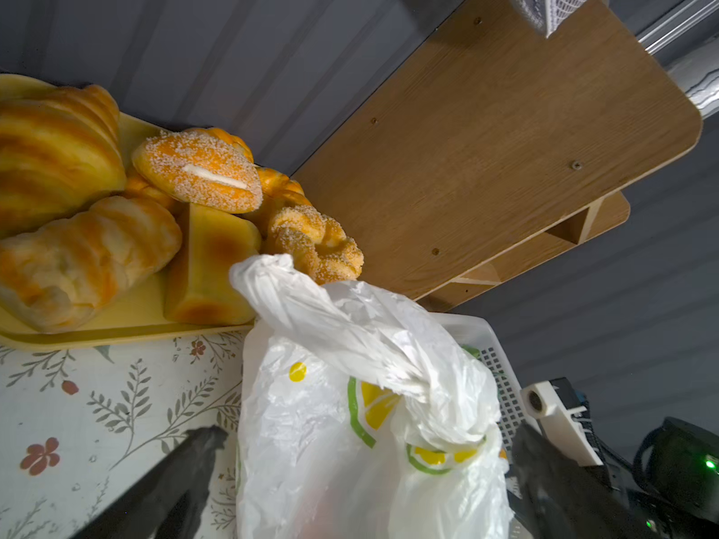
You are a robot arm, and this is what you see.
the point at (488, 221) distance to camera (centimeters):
32.2
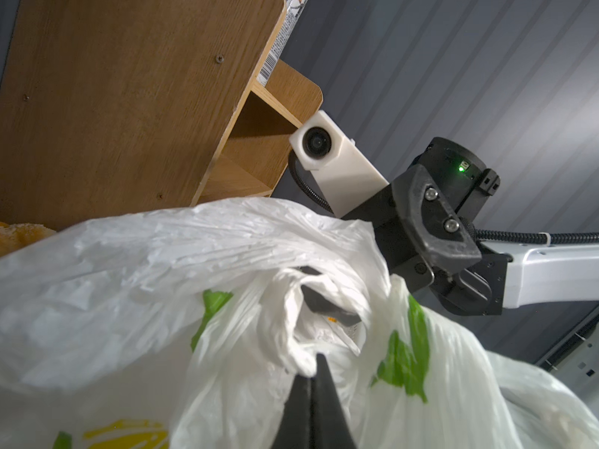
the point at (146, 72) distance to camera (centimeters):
27.3
